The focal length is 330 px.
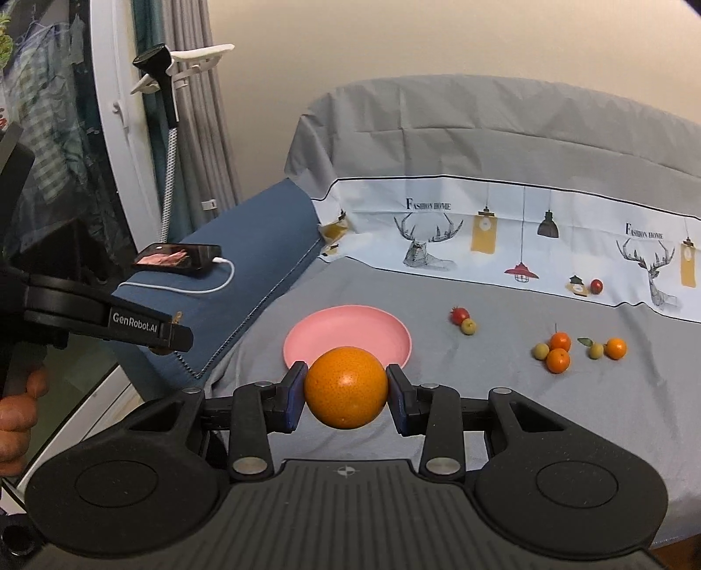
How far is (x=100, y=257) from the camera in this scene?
1.71 metres

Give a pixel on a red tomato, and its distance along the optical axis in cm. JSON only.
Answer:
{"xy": [596, 286], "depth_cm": 55.5}

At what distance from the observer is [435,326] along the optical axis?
562 millimetres

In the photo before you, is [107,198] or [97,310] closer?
[97,310]

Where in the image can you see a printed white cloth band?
(504, 237)

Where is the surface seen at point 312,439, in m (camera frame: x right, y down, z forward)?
(-0.047, 0.187, 0.392)

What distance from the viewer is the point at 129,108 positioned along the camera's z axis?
83.8 cm

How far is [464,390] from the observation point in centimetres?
43.3

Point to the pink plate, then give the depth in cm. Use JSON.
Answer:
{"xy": [351, 336], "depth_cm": 54.9}

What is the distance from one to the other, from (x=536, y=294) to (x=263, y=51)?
1114 millimetres

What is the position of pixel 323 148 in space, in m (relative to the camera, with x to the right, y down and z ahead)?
(-0.065, -0.386, 0.810)

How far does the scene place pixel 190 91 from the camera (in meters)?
0.85

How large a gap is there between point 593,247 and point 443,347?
1.662ft

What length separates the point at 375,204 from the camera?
836 millimetres

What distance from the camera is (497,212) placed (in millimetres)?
731

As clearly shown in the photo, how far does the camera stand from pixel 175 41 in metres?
0.73

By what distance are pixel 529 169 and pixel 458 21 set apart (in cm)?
47.9

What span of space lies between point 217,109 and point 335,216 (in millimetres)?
699

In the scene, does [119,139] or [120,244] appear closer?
[119,139]

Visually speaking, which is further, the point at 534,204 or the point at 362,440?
the point at 534,204
